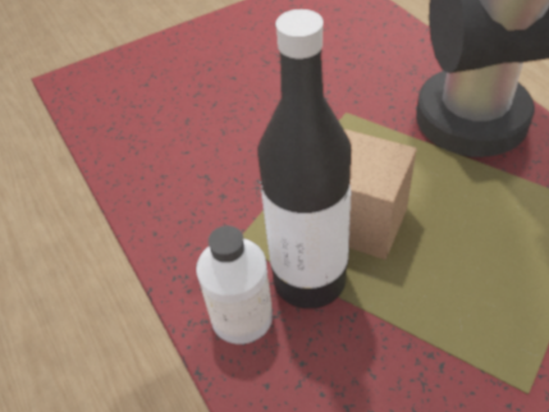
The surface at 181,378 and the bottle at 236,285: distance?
1.037m
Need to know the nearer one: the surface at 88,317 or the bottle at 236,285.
The bottle at 236,285
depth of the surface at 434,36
0.676m
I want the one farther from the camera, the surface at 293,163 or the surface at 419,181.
The surface at 419,181
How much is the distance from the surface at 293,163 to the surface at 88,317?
1.293m
